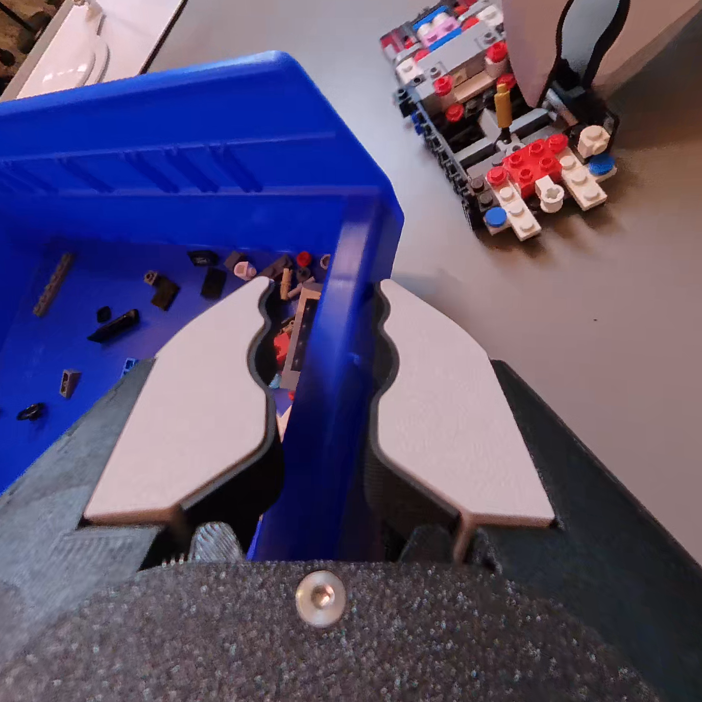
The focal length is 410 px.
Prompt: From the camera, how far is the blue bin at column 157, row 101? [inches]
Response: 4.8 inches

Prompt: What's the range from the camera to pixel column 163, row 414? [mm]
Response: 77 millimeters

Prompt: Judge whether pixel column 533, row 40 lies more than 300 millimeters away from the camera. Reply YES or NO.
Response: NO

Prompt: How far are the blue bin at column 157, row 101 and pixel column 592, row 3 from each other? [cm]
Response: 19.7 centimeters

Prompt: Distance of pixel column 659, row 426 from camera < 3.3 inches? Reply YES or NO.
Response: NO

